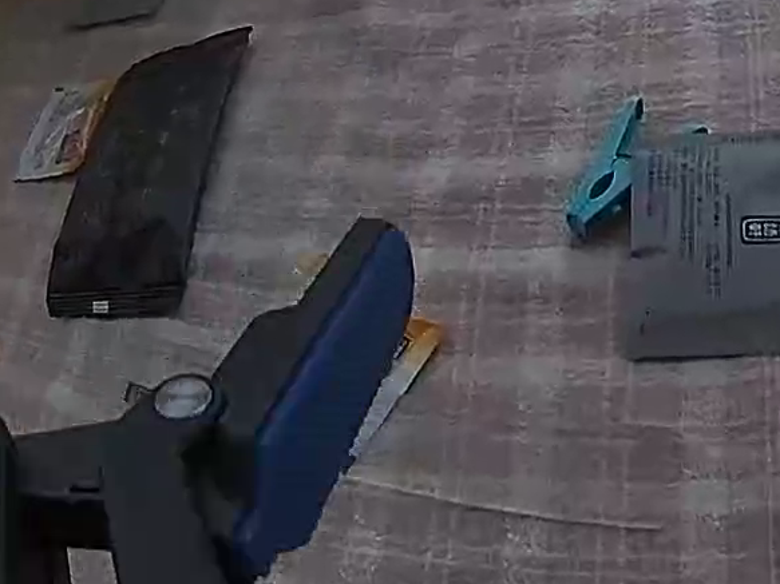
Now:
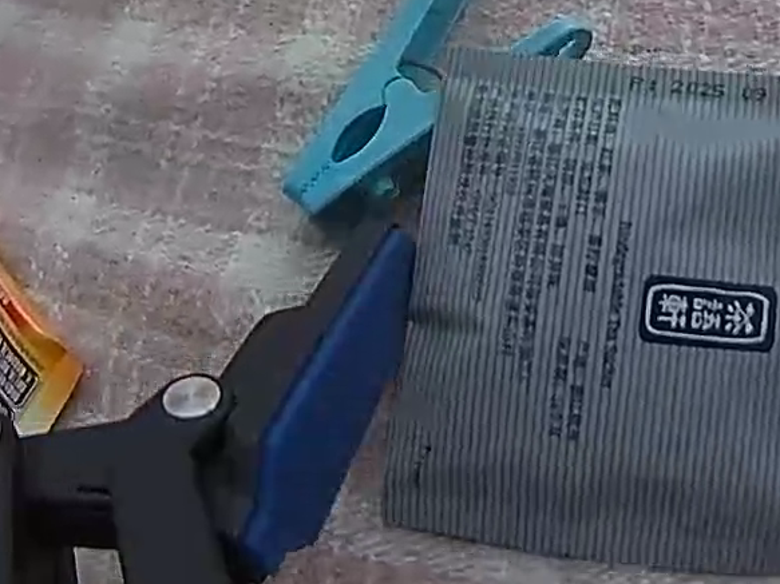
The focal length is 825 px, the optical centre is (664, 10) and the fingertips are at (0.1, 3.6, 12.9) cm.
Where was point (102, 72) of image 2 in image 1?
[425, 185]
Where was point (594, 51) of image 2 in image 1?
[707, 134]
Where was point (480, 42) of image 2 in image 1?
[649, 137]
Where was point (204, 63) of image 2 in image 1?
[494, 173]
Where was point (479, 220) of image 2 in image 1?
[661, 203]
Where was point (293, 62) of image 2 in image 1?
[548, 166]
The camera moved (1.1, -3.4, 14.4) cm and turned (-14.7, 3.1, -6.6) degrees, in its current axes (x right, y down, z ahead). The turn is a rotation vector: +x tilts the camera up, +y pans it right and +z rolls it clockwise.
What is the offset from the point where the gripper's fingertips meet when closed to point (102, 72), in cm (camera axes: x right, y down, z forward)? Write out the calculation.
In image 1: (425, 185)
Lens distortion: too large to triangulate
Depth by eye ~ 14.1 cm
Right of the camera ~ -11.6 cm
Down from the camera ~ 1.3 cm
From the fingertips = (right, down, depth) - fingertips = (-11.6, 1.3, 14.1) - (0.1, 3.6, 12.9) = (-11.7, -2.3, 1.2) cm
Would closing now pinch that exact spot? no
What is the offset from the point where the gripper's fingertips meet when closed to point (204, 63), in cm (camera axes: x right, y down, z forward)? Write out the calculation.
In image 1: (494, 173)
Lens distortion: too large to triangulate
Depth by eye ~ 14.1 cm
Right of the camera ~ -8.9 cm
Down from the camera ~ 1.0 cm
From the fingertips = (right, down, depth) - fingertips = (-8.9, 1.0, 14.1) - (0.1, 3.6, 12.9) = (-9.0, -2.6, 1.2) cm
Would closing now pinch that exact spot? no
